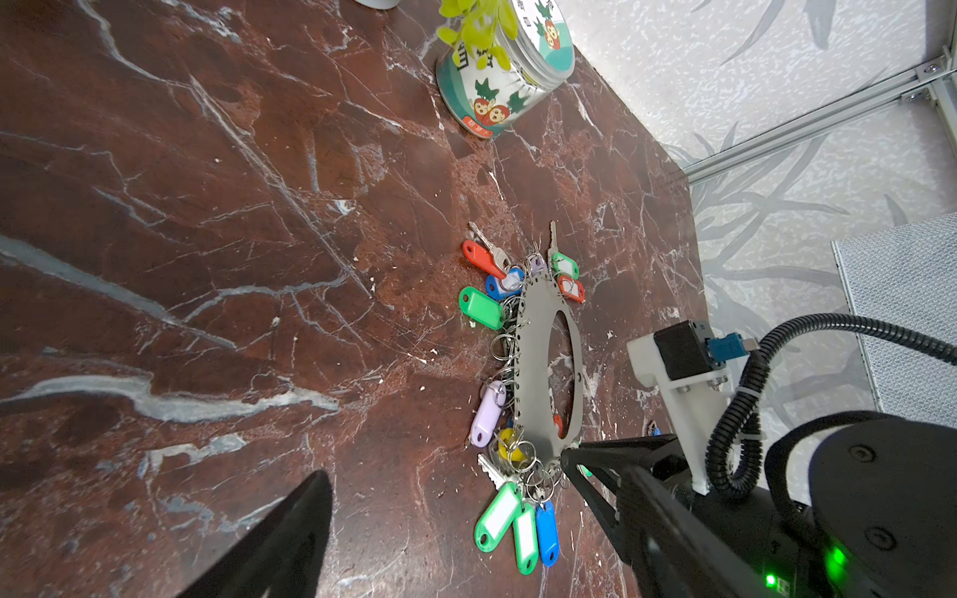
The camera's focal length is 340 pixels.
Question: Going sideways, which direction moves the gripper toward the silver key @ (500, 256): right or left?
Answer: right

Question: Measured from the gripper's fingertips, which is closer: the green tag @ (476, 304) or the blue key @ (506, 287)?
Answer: green tag

